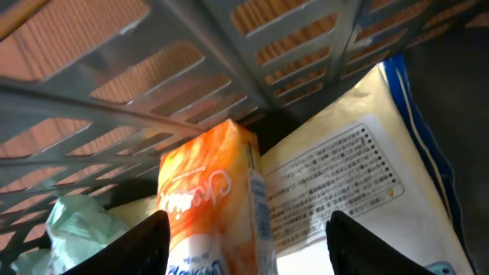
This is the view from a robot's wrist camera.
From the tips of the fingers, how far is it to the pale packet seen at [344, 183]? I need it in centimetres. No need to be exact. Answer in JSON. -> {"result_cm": 5}
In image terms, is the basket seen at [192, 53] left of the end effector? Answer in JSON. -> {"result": true}
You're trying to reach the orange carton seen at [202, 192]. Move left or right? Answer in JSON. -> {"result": "left"}
